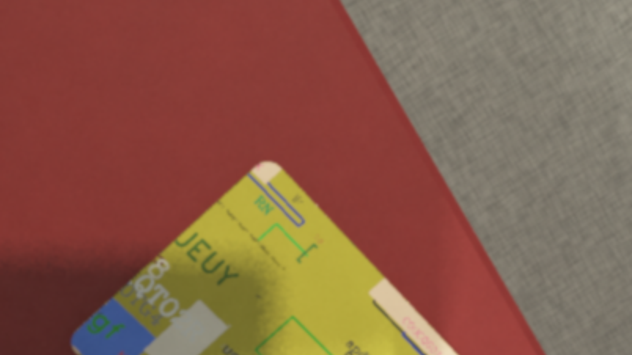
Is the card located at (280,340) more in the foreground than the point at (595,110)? yes
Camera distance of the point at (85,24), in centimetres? 14.3 centimetres
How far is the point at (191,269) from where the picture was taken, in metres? 0.155 metres
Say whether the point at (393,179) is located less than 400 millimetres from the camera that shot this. yes
